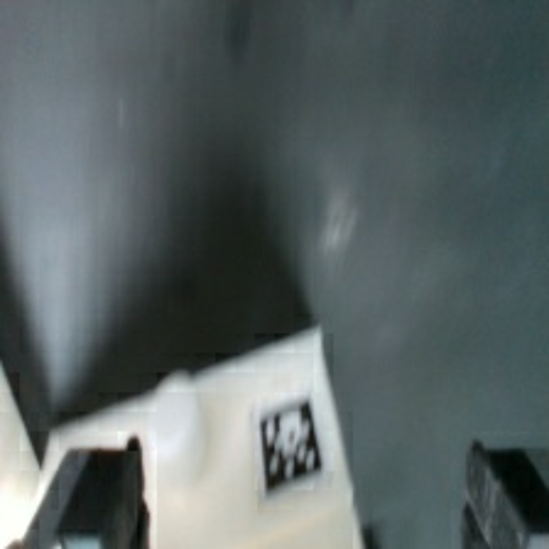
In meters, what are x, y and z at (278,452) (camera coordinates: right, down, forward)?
(0.000, 0.036, 0.138)

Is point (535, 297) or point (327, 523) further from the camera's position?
point (535, 297)

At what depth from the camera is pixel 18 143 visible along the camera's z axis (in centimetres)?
12.2

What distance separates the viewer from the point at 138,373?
15.6cm

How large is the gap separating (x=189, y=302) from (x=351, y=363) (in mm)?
73

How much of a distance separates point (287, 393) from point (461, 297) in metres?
0.084

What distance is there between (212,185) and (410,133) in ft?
0.243

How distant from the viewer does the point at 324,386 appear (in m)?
0.149

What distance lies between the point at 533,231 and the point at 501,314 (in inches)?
1.00

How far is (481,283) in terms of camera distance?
0.173 meters

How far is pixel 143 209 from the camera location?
136mm

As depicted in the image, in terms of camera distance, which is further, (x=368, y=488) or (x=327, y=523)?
(x=368, y=488)

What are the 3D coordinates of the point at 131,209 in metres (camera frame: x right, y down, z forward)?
(-0.051, -0.012, 0.135)

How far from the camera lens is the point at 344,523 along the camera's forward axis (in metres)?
0.122

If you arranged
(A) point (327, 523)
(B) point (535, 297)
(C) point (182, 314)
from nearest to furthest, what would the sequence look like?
(A) point (327, 523) → (C) point (182, 314) → (B) point (535, 297)

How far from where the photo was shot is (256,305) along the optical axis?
15.6 cm

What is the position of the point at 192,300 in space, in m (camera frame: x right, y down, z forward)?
(-0.033, 0.007, 0.150)

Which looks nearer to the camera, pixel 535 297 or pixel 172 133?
pixel 172 133

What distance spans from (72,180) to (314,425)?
9.6 cm

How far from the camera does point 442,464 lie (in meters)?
0.206

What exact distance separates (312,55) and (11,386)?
0.132 metres

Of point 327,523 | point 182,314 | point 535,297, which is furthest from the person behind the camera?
point 535,297

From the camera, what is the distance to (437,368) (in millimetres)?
184
